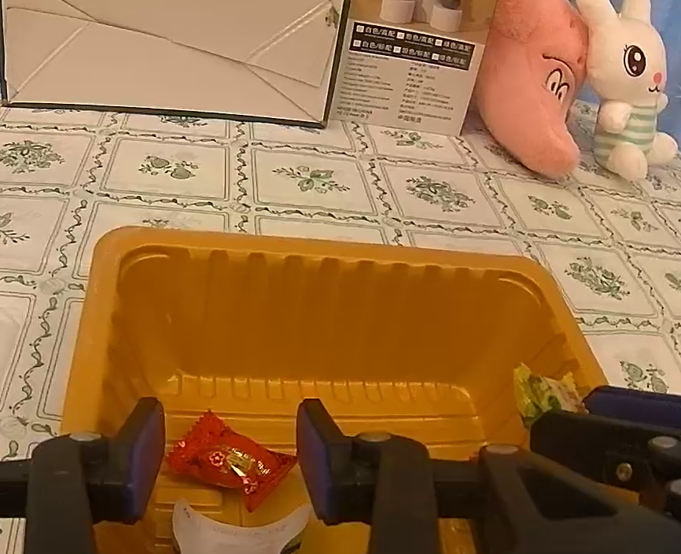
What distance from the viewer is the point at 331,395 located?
280 mm

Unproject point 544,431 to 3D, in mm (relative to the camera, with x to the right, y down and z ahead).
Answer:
(65, 47, 172)

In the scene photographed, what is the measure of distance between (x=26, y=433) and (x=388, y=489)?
0.198 metres

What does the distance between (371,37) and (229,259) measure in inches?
11.79

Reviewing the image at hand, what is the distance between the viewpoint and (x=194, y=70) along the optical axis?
16.96 inches

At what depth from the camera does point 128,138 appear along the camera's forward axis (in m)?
0.412

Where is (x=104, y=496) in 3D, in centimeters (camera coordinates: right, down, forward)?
(-3.8, 3.7, 8.6)

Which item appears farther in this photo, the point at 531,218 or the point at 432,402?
the point at 531,218

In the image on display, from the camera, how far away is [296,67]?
445mm

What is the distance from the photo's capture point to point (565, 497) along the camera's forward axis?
0.281ft

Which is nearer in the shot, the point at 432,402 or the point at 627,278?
the point at 432,402

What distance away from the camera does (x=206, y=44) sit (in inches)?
16.51

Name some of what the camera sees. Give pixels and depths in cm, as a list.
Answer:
- red candy (230, 464): 22.0 cm
- green-and-white candy (548, 393): 18.4 cm
- pink plush (532, 86): 50.1 cm
- humidifier box (414, 31): 46.3 cm
- white rabbit plush (627, 78): 49.5 cm
- white-and-green carton (171, 38): 41.1 cm

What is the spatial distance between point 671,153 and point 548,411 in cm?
51.4

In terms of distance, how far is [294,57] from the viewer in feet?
1.441

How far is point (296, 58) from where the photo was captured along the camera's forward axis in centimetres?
44.1

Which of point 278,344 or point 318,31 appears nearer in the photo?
point 278,344

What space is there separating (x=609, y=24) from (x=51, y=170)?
50.5 cm
